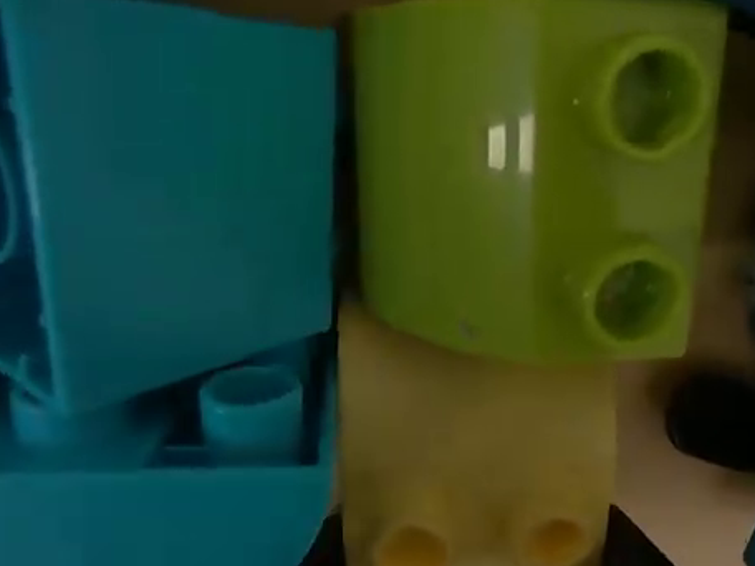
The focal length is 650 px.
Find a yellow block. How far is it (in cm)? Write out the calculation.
Position in the image: (480, 444)
Edges: (343, 511), (606, 511)
Apparent size = 606 - 343 = 263 px
Real size: about 3.0 cm
Distance = focal length * real size / apparent size = 650 * 3.0 / 263 = 7.4 cm
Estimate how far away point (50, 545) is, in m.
0.058
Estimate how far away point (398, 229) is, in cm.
6.1
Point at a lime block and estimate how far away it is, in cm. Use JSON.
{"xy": [530, 174], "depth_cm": 5.2}
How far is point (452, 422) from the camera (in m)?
0.071
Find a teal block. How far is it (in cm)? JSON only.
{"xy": [176, 189], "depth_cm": 5.2}
